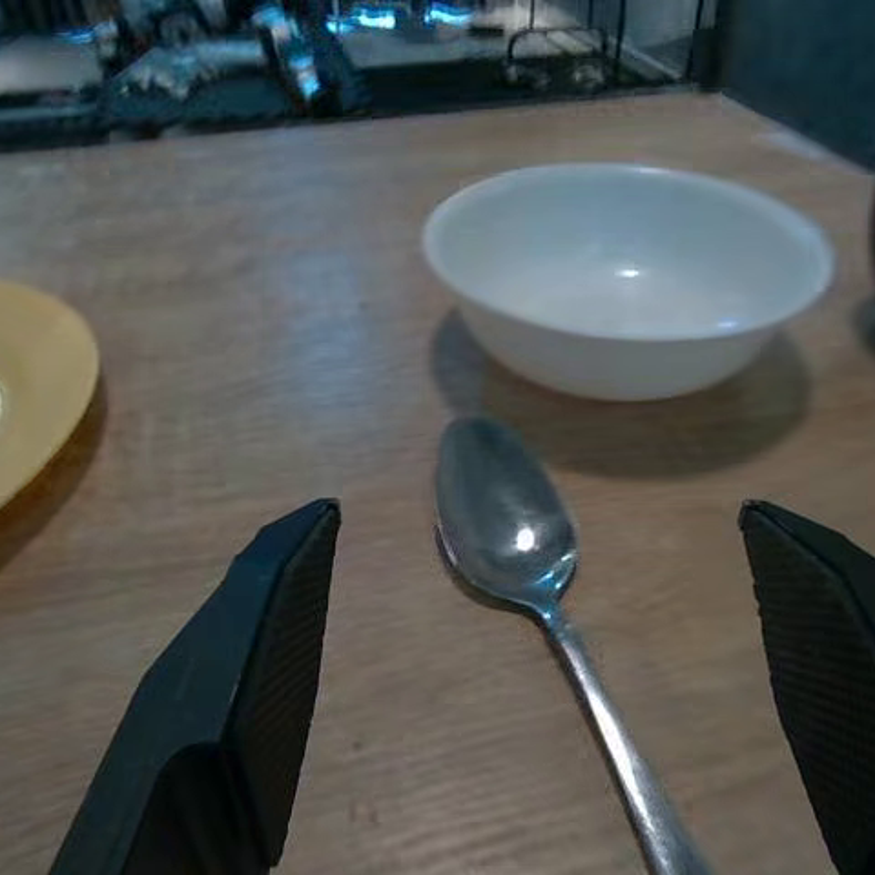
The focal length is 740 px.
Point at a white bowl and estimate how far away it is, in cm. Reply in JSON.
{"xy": [627, 274], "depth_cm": 31.6}
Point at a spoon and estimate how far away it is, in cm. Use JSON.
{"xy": [514, 531], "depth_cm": 20.0}
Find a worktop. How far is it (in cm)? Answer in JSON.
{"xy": [243, 217], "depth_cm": 39.4}
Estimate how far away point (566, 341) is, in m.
0.223
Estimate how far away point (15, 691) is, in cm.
17.4
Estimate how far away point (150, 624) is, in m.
0.189
